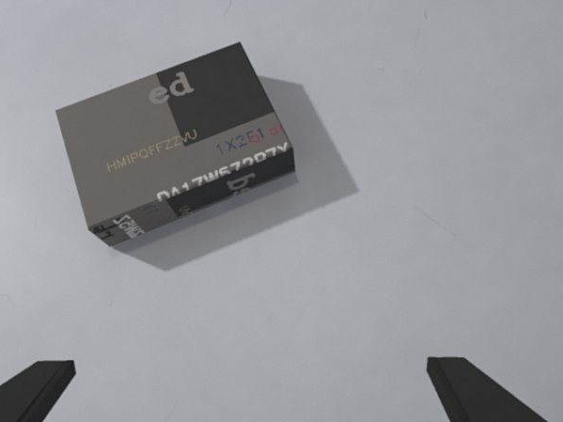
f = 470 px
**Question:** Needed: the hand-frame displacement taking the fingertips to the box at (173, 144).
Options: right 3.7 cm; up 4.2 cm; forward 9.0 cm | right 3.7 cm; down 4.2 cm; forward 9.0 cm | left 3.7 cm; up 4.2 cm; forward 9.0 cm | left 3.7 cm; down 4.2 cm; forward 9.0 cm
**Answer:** left 3.7 cm; up 4.2 cm; forward 9.0 cm

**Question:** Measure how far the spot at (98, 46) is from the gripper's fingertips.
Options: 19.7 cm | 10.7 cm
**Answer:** 19.7 cm

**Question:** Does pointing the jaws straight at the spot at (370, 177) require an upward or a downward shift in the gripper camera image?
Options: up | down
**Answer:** up

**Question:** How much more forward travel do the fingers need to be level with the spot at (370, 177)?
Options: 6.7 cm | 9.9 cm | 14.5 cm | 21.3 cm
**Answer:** 9.9 cm

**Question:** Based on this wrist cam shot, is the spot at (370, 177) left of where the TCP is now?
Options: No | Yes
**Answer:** No

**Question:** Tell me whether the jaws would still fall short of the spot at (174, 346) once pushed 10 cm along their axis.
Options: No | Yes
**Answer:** No

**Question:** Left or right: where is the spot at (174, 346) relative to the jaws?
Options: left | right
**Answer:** left

